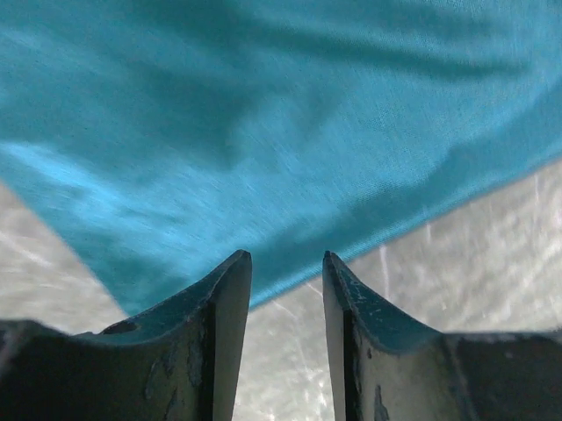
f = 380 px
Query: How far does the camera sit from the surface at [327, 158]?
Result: Approx. 185 mm
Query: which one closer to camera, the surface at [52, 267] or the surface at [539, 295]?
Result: The surface at [52, 267]
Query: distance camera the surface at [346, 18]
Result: Approx. 153 mm
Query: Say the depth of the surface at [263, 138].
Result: Approx. 174 mm
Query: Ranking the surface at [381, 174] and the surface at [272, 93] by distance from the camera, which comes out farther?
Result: The surface at [381, 174]
